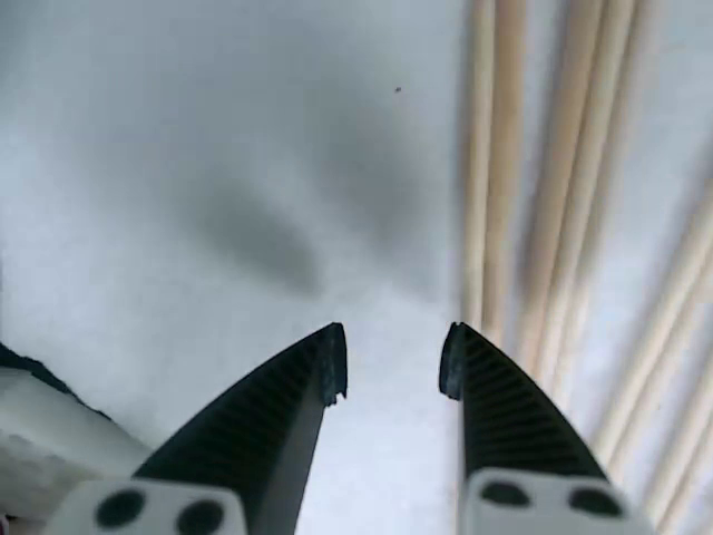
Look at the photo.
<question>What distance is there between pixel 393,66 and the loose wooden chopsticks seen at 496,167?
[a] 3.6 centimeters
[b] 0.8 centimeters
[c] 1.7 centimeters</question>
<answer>a</answer>
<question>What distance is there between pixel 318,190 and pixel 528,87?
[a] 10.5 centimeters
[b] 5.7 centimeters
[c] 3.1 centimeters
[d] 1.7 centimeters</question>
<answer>b</answer>
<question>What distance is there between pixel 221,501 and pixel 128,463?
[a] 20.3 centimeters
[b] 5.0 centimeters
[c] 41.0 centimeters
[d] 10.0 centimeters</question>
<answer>d</answer>
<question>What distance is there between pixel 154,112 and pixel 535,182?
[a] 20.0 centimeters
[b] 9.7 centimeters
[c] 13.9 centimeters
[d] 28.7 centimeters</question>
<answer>b</answer>
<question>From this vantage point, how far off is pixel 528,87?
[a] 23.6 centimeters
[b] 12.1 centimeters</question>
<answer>b</answer>
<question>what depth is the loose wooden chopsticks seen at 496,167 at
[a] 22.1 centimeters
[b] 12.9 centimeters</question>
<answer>b</answer>
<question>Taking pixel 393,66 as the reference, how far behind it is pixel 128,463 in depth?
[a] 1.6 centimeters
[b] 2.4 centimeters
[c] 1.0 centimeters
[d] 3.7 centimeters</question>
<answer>d</answer>
